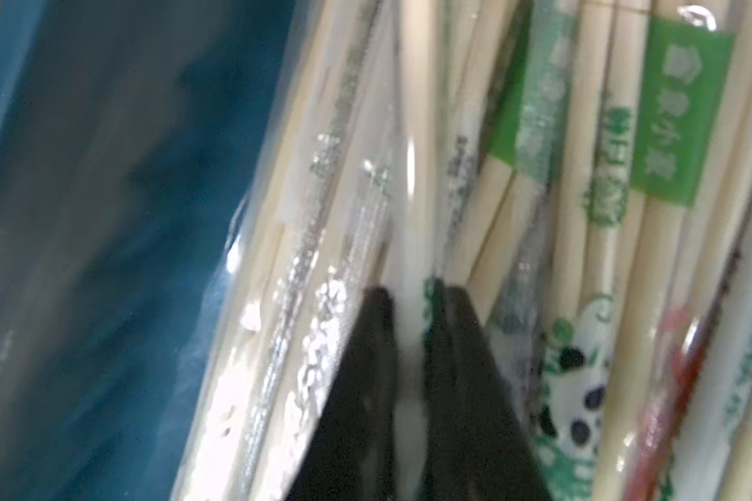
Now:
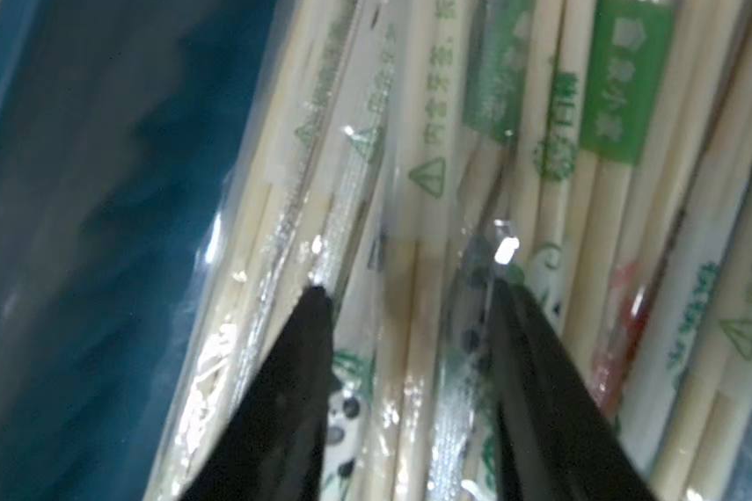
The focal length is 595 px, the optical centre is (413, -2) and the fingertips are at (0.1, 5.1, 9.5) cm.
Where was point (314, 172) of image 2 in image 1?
[330, 211]
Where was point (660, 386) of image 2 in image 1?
[714, 443]
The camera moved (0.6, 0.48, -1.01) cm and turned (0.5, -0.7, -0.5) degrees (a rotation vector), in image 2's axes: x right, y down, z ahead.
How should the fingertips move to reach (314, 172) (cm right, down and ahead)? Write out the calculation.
Match in image 1: (330, 211)
Lens distortion: small
Corrected for the turn = (330, 211) rotated by (-0.5, 0.7, 0.5) degrees = (335, 216)
Disparity in y = 216 - 172 = 44 px
Pixels from centre = 216 - (-2) = 218 px
Depth = (focal length × move down - pixels from centre × move ahead) / disparity = (595 × 0.48 - 218 × (-1.01)) / 44 = (285.6 - (-220.18)) / 44 = 505.78 / 44 = 11.5 cm
Right of the camera ≈ -1.9 cm
Down from the camera ≈ 3.2 cm
From the fingertips = (right, down, depth) - fingertips = (-1.9, 3.2, 11.5) - (0.1, 5.1, 9.5) = (-2.0, -1.9, 2.0) cm
Is that point where the fingertips would close? no
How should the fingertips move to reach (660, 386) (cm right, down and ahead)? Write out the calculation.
Match in image 1: (714, 443)
Lens distortion: small
Corrected for the turn = (714, 443) rotated by (-0.5, 0.7, 0.5) degrees = (721, 457)
Disparity in y = 457 - 386 = 71 px
Pixels from centre = 457 - (-2) = 459 px
Depth = (focal length × move down - pixels from centre × move ahead) / disparity = (595 × 0.48 - 459 × (-1.01)) / 71 = (285.6 - (-463.59)) / 71 = 749.19 / 71 = 10.6 cm
Right of the camera ≈ 4.4 cm
Down from the camera ≈ 6.5 cm
From the fingertips = (right, down, depth) - fingertips = (4.4, 6.5, 10.6) - (0.1, 5.1, 9.5) = (4.3, 1.4, 1.1) cm
Is that point where the fingertips would close? maybe
